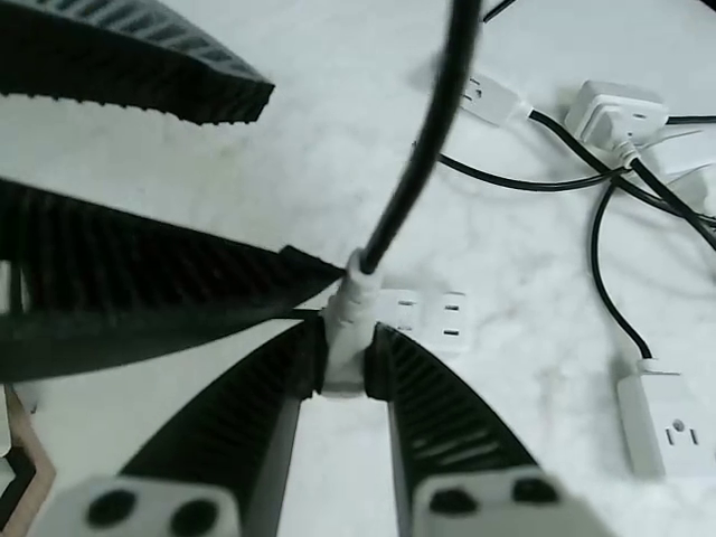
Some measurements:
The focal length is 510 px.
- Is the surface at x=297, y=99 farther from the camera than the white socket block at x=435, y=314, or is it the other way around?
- That would be the surface at x=297, y=99.
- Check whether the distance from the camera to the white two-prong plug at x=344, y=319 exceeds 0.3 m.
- No
